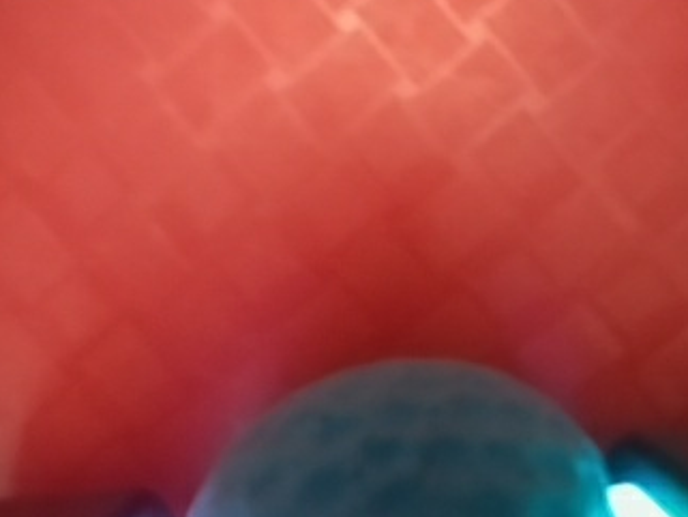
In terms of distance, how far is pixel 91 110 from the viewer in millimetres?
79

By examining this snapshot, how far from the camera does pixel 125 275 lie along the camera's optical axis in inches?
3.21

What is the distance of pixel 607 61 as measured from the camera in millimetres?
74

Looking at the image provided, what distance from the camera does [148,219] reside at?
0.264 ft

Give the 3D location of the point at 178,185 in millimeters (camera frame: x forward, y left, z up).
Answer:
(80, 18, 8)

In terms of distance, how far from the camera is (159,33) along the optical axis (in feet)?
0.255

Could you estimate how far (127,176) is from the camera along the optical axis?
0.262ft

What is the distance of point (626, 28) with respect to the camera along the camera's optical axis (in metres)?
0.073

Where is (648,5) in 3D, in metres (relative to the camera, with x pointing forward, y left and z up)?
(0.073, -0.033, 0.027)

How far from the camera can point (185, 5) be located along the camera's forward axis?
77mm

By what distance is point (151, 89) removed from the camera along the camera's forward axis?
7.9cm
